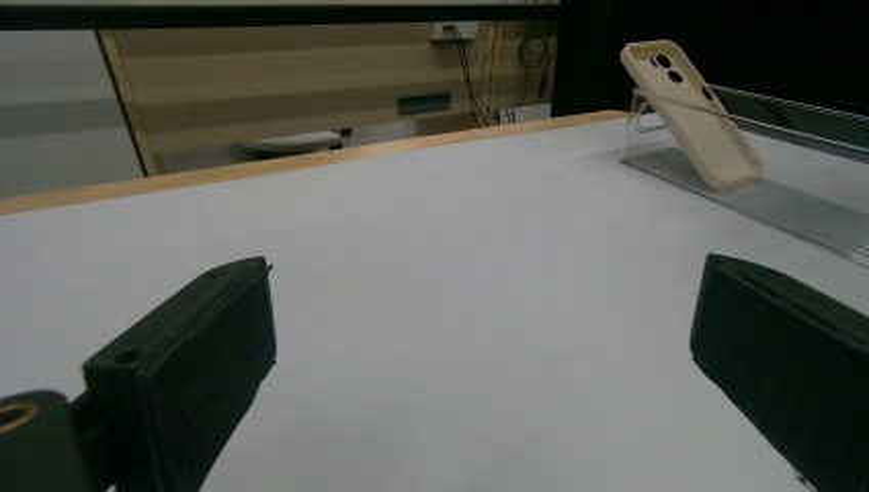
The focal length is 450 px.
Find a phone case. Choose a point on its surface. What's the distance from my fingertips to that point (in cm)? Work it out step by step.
Where the fingertips would meet: at (473, 275), depth ≈ 11.4 cm
Phone case: at (722, 156), depth ≈ 41.2 cm
Forward = object depth − fingertip depth = 41.2 − 11.4 = 29.8 cm
Right of the fingertips ≈ 25.8 cm
Down from the fingertips ≈ -9.1 cm
Total distance = √(forward² + right² + down²) = √(29.8² + 25.8² + (-9.1)²) = 40.5 cm
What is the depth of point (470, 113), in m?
1.708
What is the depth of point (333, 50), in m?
1.363
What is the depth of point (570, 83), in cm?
148.8
